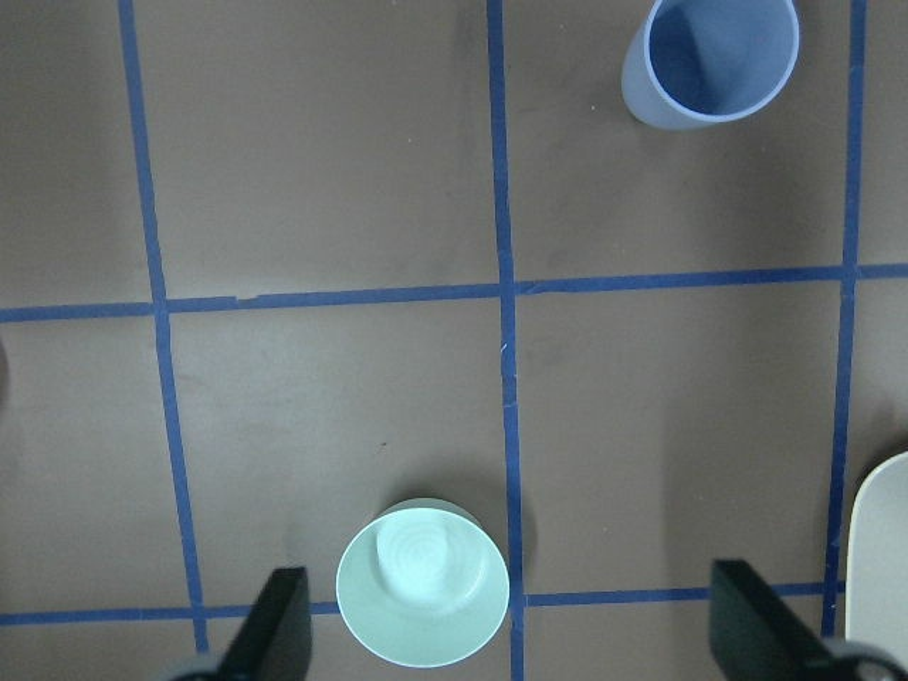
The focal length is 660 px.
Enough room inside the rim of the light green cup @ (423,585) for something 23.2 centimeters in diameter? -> no
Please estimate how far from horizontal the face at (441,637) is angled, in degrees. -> 73 degrees
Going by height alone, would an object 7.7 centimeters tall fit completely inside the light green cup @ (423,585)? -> no
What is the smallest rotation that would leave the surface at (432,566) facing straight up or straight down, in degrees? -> 0 degrees
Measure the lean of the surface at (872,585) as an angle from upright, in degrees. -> 86 degrees
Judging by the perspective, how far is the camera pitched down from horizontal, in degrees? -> 80 degrees
